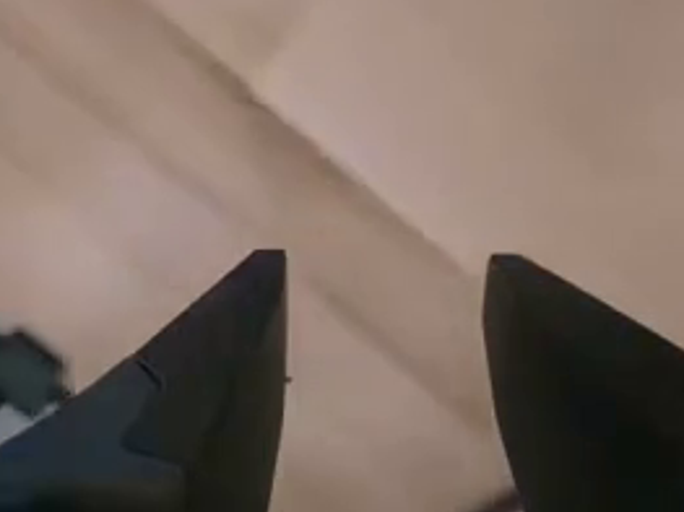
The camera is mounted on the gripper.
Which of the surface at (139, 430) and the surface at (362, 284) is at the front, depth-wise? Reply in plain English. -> I'd say the surface at (139, 430).
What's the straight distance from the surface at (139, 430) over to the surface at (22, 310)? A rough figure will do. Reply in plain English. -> Looks like 277 mm.
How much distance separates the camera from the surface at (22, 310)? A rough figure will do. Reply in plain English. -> Somewhere near 320 mm.
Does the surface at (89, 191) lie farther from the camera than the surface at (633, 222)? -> yes
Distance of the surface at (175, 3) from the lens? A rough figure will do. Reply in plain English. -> About 190 mm.
